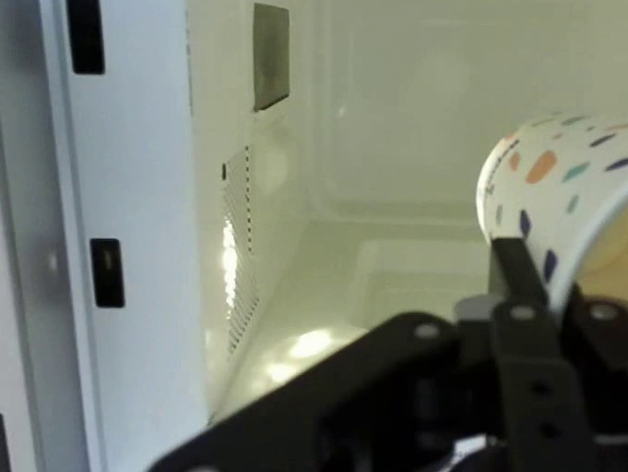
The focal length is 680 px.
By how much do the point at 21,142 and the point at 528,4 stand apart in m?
0.394

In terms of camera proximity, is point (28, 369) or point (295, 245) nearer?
point (28, 369)

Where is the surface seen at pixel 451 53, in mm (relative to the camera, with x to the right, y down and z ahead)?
(106, -142, 510)

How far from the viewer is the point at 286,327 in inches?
15.07

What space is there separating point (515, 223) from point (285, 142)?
0.268 metres

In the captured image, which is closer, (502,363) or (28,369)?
(502,363)

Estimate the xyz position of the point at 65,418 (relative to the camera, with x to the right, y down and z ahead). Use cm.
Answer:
(-8.9, 6.6, 26.3)

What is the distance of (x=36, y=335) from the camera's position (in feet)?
0.780

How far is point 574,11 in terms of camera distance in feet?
1.596

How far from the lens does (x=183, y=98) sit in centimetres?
23.4

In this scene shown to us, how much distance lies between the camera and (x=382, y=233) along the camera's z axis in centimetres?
52.6

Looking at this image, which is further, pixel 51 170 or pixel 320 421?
pixel 51 170

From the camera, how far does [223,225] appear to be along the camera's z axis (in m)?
0.287

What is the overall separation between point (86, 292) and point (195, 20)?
10.4 centimetres

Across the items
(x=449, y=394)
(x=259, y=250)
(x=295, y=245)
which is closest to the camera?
(x=449, y=394)

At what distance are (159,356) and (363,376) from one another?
0.175 m

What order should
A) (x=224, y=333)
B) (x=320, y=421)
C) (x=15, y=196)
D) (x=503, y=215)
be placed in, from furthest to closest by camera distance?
(x=224, y=333) > (x=15, y=196) > (x=503, y=215) > (x=320, y=421)

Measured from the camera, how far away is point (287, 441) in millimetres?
95

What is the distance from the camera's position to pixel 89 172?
245mm

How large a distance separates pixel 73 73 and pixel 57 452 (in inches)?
5.28

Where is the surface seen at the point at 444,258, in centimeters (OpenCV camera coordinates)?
(9.7, 1.6, 49.4)

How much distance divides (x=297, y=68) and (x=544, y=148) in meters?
0.303

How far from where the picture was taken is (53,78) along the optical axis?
0.766 ft
